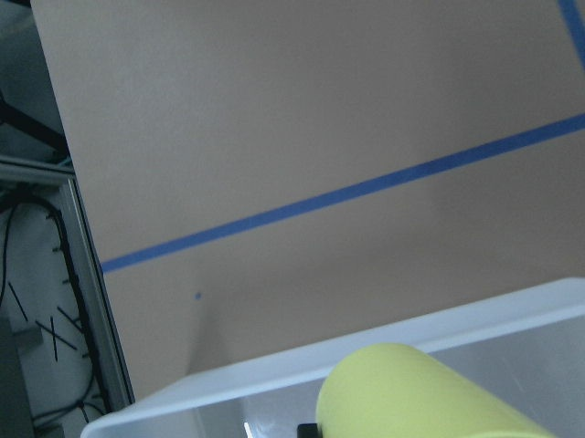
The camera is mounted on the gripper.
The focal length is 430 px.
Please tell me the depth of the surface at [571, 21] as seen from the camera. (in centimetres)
25.4 cm
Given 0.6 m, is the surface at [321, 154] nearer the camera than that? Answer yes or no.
Yes
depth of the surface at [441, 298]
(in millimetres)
277 mm
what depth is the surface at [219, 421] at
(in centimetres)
31.3 cm
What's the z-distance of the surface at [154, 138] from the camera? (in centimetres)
30.9 cm
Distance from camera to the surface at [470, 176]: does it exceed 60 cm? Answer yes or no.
No
